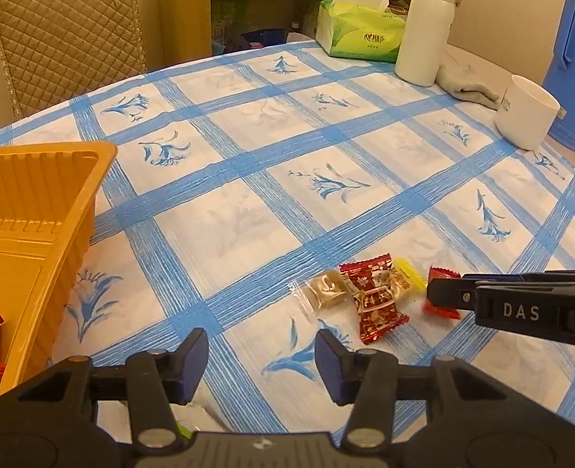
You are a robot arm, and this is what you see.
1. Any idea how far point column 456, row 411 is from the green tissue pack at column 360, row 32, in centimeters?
56.7 cm
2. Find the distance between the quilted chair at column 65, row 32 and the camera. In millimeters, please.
730 mm
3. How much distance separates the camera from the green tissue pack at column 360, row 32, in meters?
0.495 m
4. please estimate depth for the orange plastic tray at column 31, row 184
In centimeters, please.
23.8 cm
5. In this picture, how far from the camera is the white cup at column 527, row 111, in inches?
15.0 in
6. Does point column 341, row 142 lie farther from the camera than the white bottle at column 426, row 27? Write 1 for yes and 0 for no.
0
